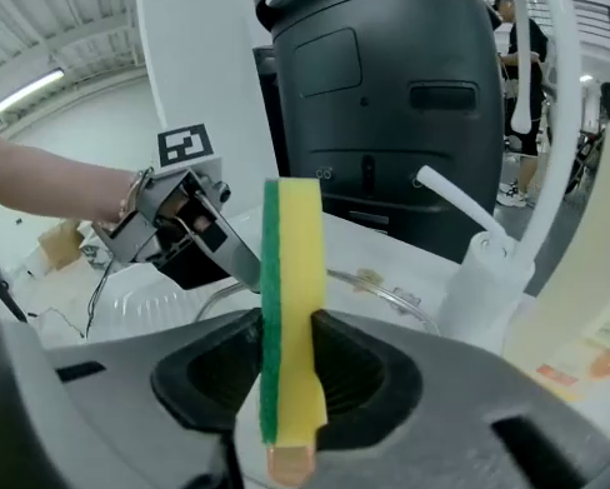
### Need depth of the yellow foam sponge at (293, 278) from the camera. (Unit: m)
It's 0.100 metres away.

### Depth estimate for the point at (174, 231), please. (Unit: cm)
17.5 centimetres, roughly.

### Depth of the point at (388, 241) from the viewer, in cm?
That's 27.6 centimetres.

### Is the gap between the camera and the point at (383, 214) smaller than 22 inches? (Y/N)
Y

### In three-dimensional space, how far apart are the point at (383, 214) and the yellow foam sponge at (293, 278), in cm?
The distance is about 38.6 centimetres.

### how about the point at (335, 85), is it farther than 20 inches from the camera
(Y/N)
N

